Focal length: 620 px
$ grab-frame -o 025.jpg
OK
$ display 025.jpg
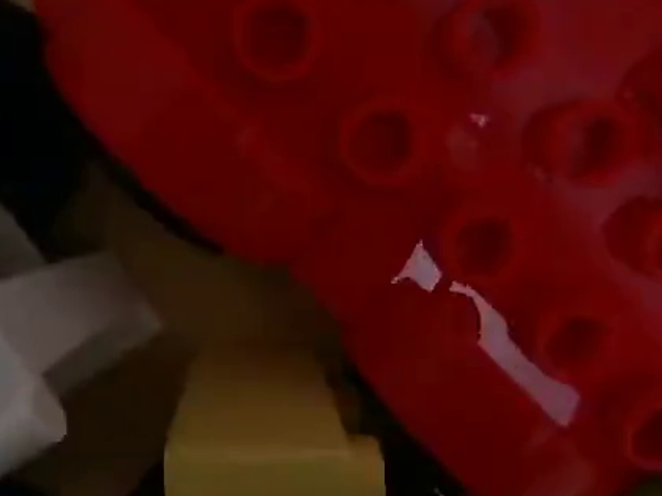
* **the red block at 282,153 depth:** 6.4 centimetres
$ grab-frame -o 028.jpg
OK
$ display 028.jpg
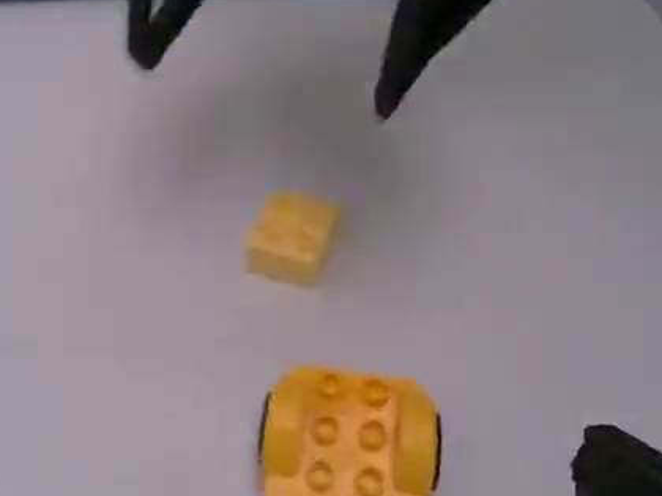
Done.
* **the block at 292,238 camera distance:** 27.0 centimetres
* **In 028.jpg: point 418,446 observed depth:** 19.9 centimetres
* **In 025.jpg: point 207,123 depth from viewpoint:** 6.2 centimetres
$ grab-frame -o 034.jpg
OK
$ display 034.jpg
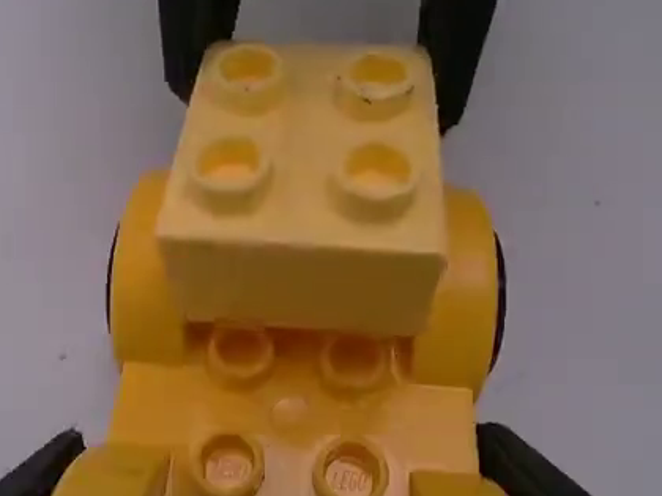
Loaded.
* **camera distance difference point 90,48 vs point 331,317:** 7.4 centimetres
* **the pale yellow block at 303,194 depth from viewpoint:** 7.2 centimetres
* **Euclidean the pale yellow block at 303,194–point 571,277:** 8.0 centimetres
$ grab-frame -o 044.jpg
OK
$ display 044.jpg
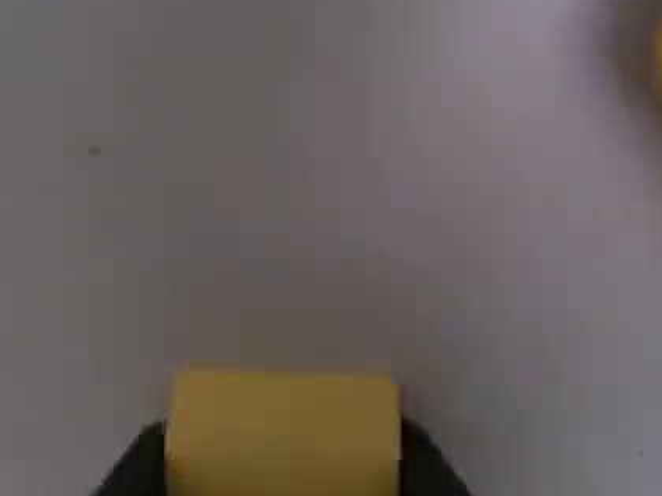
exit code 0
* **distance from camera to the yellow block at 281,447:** 7.8 centimetres
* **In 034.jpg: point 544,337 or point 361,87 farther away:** Point 544,337
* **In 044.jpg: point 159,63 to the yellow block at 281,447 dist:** 5.0 centimetres
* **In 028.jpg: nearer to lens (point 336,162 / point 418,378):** Point 418,378
